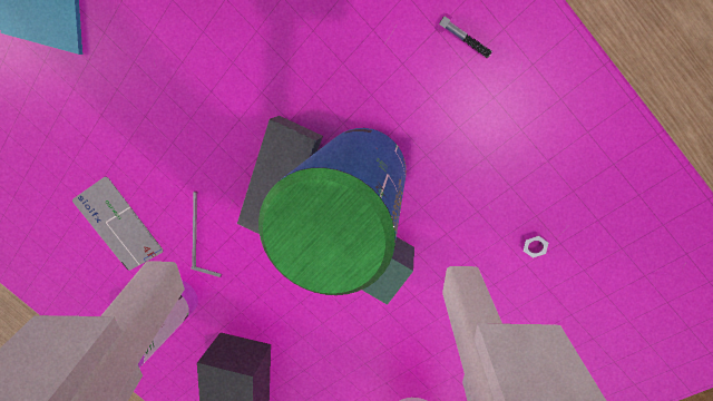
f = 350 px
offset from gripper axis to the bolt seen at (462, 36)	right 3.2 in / up 2.5 in
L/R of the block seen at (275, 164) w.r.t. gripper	left
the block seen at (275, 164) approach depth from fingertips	5.8 in
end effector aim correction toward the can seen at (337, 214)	right 0.2 in / up 0.0 in
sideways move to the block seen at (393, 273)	right 1.6 in
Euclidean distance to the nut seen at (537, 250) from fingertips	8.3 in
